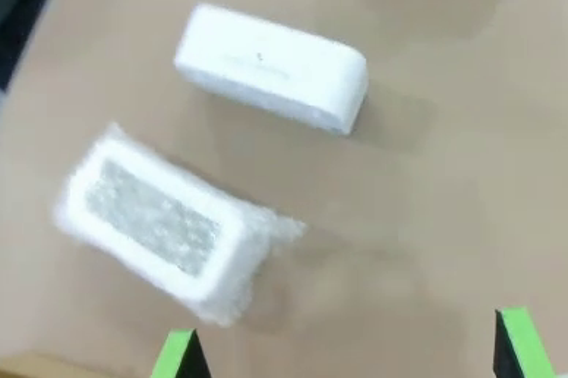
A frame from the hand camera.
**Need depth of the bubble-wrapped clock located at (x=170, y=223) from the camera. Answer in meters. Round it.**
roughly 0.36 meters

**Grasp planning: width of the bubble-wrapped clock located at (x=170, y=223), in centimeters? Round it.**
roughly 8 centimeters

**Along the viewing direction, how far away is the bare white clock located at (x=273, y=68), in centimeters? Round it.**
roughly 35 centimeters

